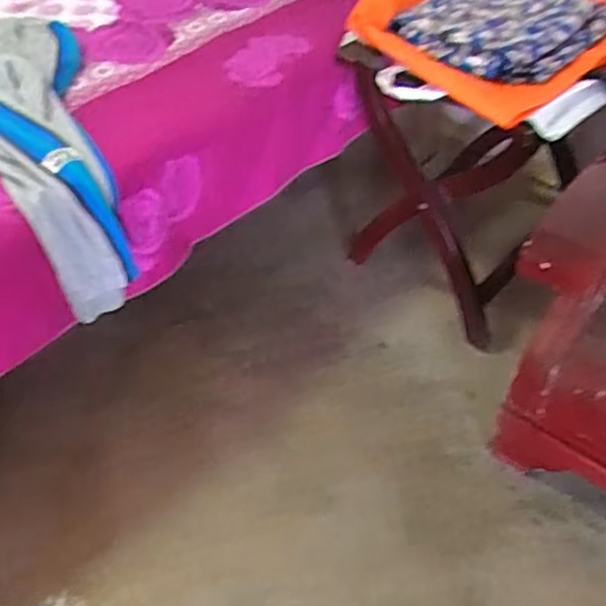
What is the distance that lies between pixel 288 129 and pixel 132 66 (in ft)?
1.073

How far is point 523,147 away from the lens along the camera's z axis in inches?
40.58

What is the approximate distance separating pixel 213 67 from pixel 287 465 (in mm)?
789

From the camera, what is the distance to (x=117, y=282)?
1.118 metres

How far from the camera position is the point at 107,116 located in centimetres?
125.4

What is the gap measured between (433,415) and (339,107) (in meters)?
0.652

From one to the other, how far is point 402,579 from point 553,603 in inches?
9.76

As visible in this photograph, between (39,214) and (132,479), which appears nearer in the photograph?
(39,214)

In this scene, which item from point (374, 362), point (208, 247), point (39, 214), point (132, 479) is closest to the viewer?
point (39, 214)

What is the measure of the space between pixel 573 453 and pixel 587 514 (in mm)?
174

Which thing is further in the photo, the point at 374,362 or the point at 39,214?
the point at 374,362

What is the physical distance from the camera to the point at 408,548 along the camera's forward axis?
46.38 inches

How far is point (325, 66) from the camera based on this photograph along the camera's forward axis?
4.154ft

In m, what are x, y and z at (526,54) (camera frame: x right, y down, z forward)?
(0.359, -0.398, 1.062)

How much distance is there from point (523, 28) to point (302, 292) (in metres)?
0.739

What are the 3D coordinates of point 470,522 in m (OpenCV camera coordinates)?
(0.296, 0.387, 1.202)

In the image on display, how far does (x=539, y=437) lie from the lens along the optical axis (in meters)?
1.133

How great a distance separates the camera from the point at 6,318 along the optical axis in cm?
107.6

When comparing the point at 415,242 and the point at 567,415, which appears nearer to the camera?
the point at 567,415

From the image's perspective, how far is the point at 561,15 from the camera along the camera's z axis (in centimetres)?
112.9

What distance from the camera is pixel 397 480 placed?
1267 millimetres

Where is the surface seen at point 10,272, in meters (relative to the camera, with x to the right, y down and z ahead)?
(-0.439, -0.046, 1.038)

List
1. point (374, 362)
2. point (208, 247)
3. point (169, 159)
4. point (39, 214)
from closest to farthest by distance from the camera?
point (39, 214)
point (169, 159)
point (374, 362)
point (208, 247)
